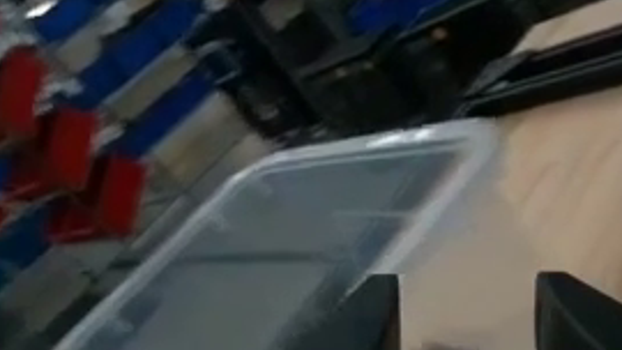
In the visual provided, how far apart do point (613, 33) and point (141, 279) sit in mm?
441

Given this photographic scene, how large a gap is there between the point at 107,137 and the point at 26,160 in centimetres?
36.7

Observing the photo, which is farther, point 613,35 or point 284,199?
point 613,35

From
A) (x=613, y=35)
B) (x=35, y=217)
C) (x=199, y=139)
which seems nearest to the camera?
(x=613, y=35)

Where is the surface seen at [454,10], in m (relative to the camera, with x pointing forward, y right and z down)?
(2.410, 0.474, -0.539)

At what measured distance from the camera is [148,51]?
3.96 metres

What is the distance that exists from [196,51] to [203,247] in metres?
3.62

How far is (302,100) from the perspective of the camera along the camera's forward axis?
3873 mm

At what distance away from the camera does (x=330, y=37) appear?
3547 mm

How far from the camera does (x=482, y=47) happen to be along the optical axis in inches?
95.82

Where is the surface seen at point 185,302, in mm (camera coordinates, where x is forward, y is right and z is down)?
(481, -78, 81)

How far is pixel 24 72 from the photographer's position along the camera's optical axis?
3.48 m

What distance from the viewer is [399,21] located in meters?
2.92

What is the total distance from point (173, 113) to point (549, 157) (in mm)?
3513

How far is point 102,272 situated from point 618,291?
11.793 ft

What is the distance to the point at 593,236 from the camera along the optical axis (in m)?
0.45

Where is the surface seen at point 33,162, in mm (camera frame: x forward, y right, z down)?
(3448, -1219, -56)

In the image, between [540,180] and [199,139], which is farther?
[199,139]

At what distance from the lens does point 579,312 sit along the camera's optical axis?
0.284 feet

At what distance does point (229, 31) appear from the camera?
12.581ft

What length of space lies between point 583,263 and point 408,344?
201mm

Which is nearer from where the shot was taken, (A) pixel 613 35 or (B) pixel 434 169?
(B) pixel 434 169

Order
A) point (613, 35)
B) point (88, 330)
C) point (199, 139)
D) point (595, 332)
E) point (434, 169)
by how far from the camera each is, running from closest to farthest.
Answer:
point (595, 332)
point (434, 169)
point (88, 330)
point (613, 35)
point (199, 139)
